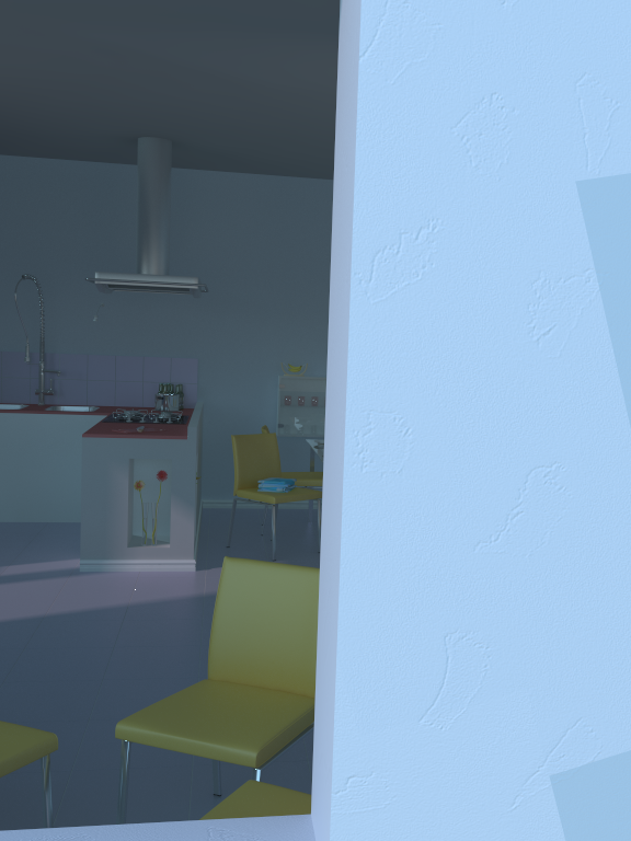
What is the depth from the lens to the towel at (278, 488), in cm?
596.6
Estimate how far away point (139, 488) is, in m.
5.338
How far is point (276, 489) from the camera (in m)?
5.952
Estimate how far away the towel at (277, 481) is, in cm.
596.6
